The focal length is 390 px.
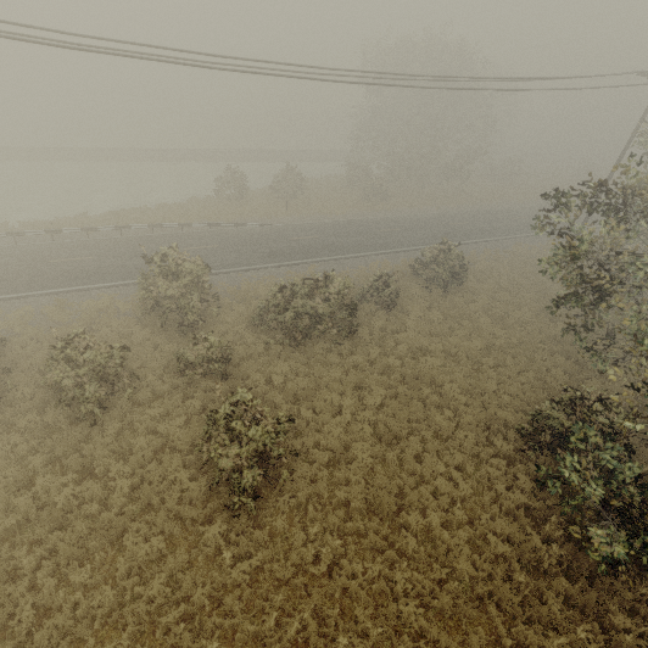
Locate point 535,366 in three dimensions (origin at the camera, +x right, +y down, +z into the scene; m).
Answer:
(9.24, 1.79, 17.22)

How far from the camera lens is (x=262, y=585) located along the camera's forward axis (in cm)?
950

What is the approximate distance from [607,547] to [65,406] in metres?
15.5

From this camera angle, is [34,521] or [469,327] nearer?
[34,521]

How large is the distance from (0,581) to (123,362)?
6816mm

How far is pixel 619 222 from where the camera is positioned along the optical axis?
10.6 m

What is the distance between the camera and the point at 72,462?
11699mm

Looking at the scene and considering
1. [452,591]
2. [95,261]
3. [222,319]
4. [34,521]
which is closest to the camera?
[452,591]

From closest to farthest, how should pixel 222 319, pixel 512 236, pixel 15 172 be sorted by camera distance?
pixel 222 319, pixel 512 236, pixel 15 172

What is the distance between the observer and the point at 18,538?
9910 mm

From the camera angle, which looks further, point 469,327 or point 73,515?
point 469,327

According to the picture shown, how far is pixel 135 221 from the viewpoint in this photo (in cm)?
2862

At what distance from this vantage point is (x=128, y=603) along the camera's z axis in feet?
30.1

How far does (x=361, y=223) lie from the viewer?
1272 inches

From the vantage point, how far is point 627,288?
10505mm

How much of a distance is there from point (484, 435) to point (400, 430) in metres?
2.90

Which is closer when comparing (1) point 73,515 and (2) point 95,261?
(1) point 73,515

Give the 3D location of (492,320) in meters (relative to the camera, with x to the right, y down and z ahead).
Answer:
(8.91, -0.22, 20.67)
